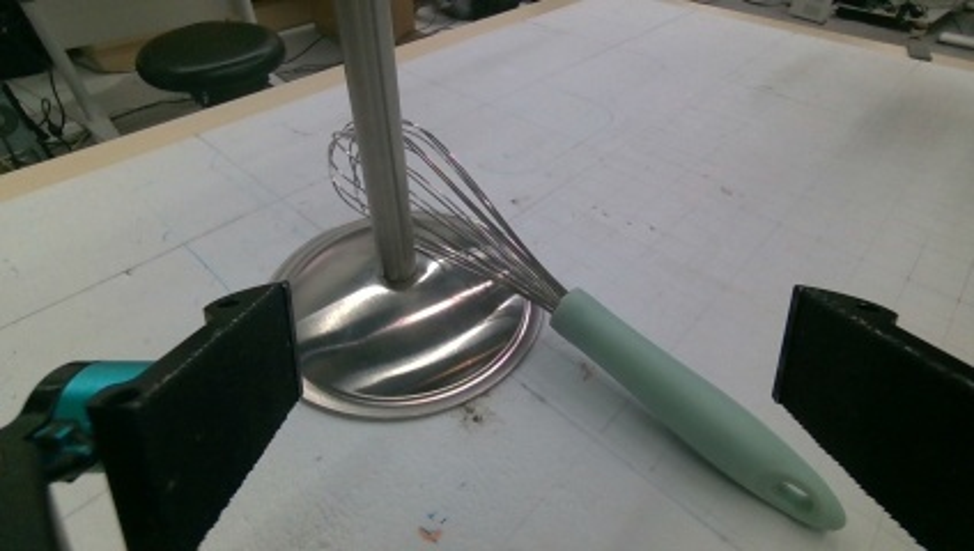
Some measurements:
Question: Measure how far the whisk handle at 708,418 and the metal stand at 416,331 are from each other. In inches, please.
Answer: ~5.3in

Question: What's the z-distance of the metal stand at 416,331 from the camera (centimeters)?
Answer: Maybe 24.3cm.

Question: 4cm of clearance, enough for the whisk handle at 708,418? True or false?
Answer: True

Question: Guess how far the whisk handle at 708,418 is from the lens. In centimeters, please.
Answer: 19.2cm from the camera.

